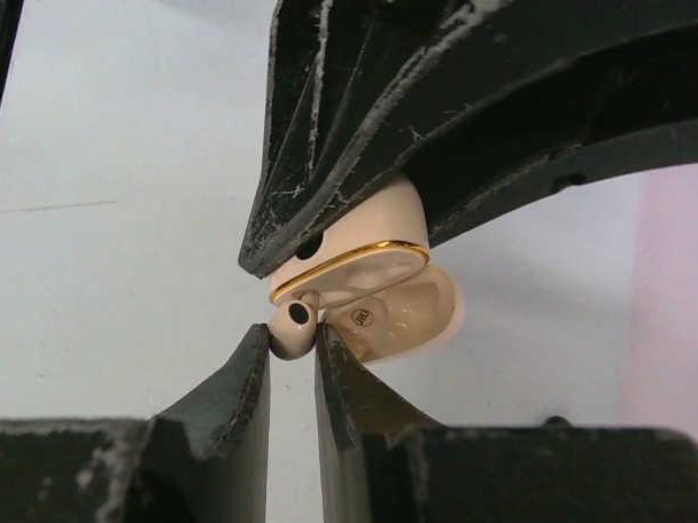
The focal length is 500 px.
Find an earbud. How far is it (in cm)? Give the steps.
Position in the image: (293, 321)
Edge pixels: (293, 299), (293, 358)
Size in the image = 358 − 299 = 59 px
Real size ≈ 1.6 cm
Depth = focal length × real size / size in the image = 500 × 1.6 / 59 = 13.6 cm
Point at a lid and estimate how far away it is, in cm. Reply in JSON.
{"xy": [404, 318], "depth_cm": 14.2}
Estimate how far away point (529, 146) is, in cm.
11.5
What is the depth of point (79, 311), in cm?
30.3
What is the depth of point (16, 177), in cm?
28.5
